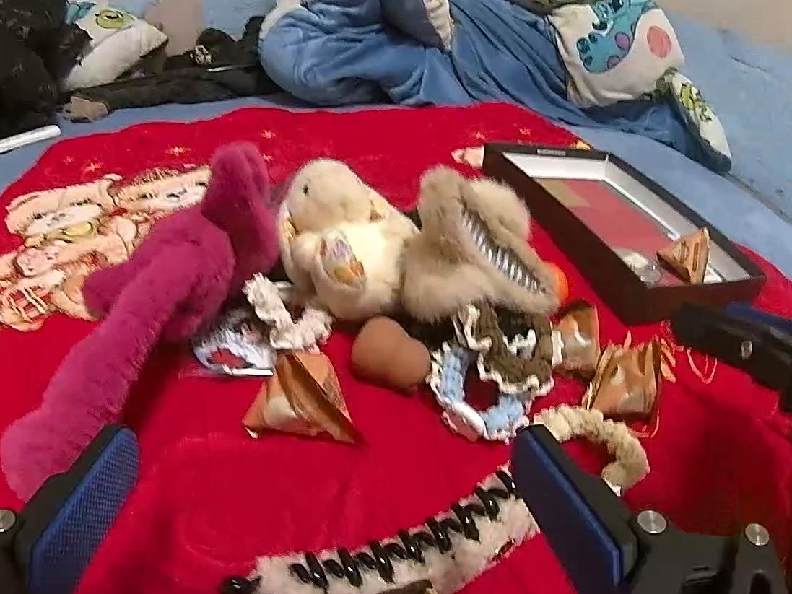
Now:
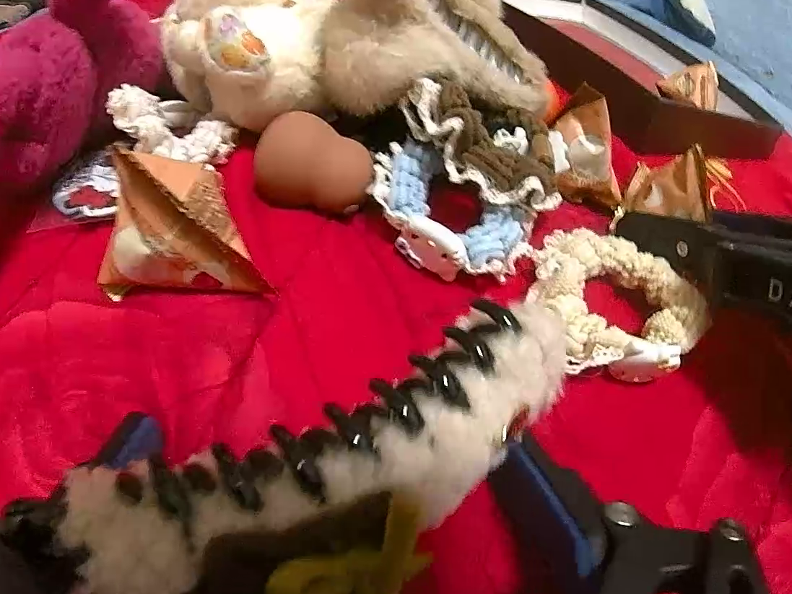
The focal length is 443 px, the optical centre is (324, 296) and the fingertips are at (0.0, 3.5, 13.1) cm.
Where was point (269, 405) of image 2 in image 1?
[361, 521]
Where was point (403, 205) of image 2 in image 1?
[448, 392]
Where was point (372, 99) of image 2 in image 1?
[433, 314]
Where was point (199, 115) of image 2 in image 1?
[302, 296]
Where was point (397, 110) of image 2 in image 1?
[449, 322]
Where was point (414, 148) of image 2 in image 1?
[457, 348]
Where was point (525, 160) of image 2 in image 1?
[531, 363]
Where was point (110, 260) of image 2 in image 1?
[259, 413]
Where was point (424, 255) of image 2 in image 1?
[458, 425]
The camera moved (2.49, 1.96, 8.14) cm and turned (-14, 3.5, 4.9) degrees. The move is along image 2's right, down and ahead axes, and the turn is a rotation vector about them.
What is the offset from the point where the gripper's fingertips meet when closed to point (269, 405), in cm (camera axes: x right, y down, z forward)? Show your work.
In image 1: (361, 521)
Lens distortion: too large to triangulate
Estimated depth ≈ 10.9 cm
Right of the camera = (x − centre x) × depth ÷ focal length = (269 − 324) × 10.9 ÷ 443 = -1.4 cm
Down from the camera = (y − centre y) × depth ÷ focal length = (405 − 296) × 10.9 ÷ 443 = 2.7 cm
From the fingertips = (right, down, depth) − fingertips = (-1.4, 2.7, 10.9) − (0.0, 3.5, 13.1) = (-1.4, -0.8, -2.2) cm
Would closing now pinch that exact spot? maybe
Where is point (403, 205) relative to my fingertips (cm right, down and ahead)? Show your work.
In image 1: (448, 392)
Lens distortion: too large to triangulate
Estimated depth ≈ 13.7 cm
Right of the camera = (x − centre x) × depth ÷ focal length = (403 − 324) × 13.7 ÷ 443 = 2.4 cm
Down from the camera = (y − centre y) × depth ÷ focal length = (205 − 296) × 13.7 ÷ 443 = -2.8 cm
From the fingertips = (right, down, depth) − fingertips = (2.4, -2.8, 13.7) − (0.0, 3.5, 13.1) = (2.4, -6.3, 0.6) cm
Would closing now pinch that exact spot? no
